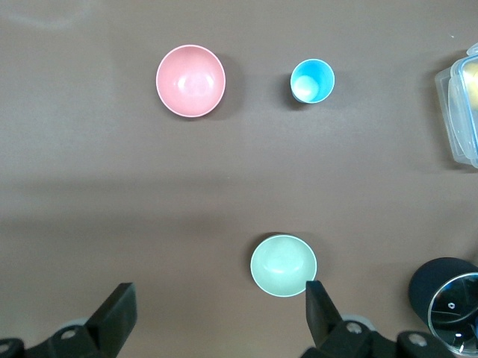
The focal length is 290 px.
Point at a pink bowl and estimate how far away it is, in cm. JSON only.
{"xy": [190, 76], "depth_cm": 59.2}
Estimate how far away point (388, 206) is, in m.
0.61
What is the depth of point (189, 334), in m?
0.69
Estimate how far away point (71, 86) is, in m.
0.62
